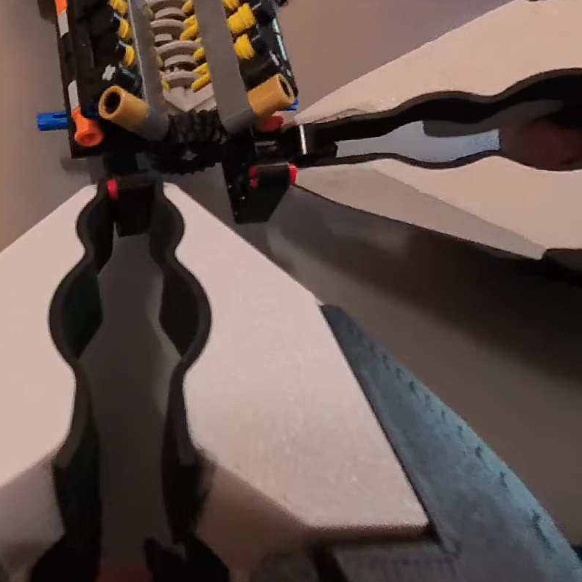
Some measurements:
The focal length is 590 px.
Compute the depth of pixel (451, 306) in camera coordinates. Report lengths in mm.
229 mm.
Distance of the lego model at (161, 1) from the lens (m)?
0.144 m.
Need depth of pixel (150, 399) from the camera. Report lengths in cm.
15.9 cm.
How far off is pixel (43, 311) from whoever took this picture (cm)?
8.6 cm.
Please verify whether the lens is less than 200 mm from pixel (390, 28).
No.
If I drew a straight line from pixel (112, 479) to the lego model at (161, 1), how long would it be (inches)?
4.8 in.
